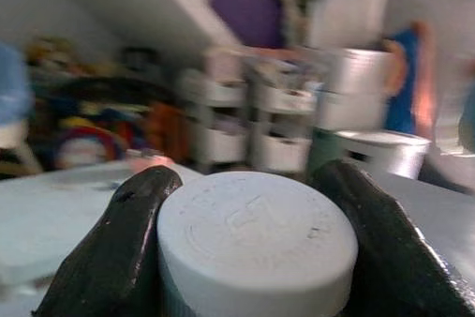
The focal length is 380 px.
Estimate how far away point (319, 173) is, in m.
0.087
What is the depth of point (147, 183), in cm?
8.2
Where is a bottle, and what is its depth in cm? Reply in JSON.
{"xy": [258, 250], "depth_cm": 6.3}
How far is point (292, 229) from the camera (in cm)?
6.8
